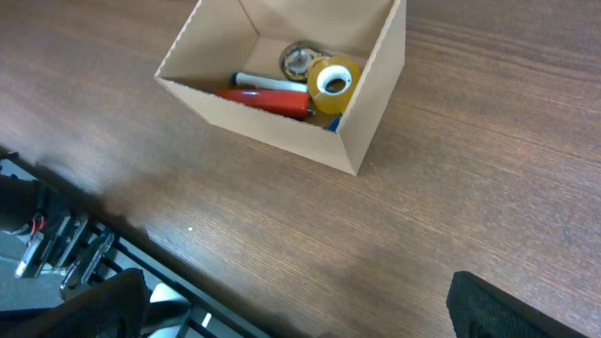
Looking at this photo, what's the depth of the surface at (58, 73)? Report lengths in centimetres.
It's roughly 50.6 centimetres from the lens.
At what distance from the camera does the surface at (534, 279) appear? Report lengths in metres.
Around 0.246 metres.
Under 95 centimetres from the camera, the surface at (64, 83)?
Yes.
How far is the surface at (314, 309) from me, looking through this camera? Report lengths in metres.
Somewhere near 0.286 metres.
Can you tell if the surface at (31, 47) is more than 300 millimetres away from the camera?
Yes.
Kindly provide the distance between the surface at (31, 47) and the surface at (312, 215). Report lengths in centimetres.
They're about 60.4 centimetres apart.
